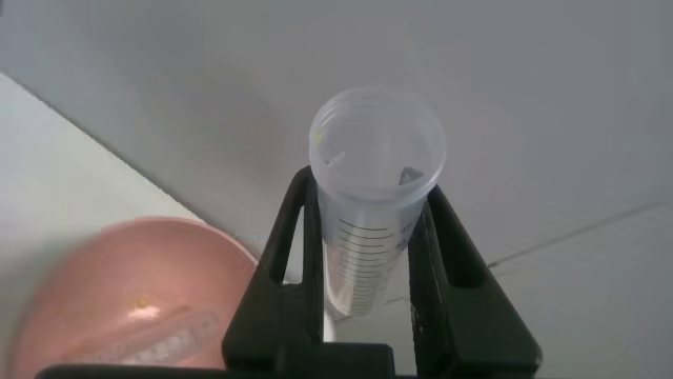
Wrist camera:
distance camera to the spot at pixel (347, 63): 210mm
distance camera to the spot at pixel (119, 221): 267mm
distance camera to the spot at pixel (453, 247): 89mm
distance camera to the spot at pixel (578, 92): 197mm
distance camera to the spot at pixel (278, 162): 268mm
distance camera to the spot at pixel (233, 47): 216mm
